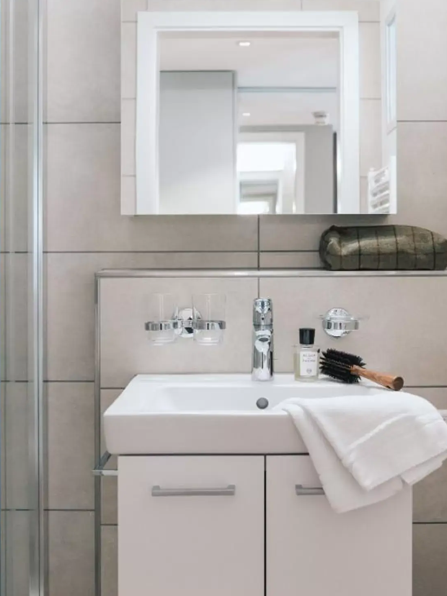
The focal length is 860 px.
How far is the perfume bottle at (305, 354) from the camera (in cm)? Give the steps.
Edges: (306, 327), (306, 380)
Physical size across the view ≈ 12.5 cm
Apparent size = 380 - 327 = 53 px
Depth = focal length × physical size / apparent size = 860 × 12.5 / 53 = 202.8 cm
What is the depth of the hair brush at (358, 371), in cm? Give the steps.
Edges: (319, 361), (404, 384)
Physical size across the view ≈ 20.5 cm
Apparent size = √((404 - 319)² + (384 - 361)²) = 88 px
Depth = focal length × physical size / apparent size = 860 × 20.5 / 88 = 200.3 cm
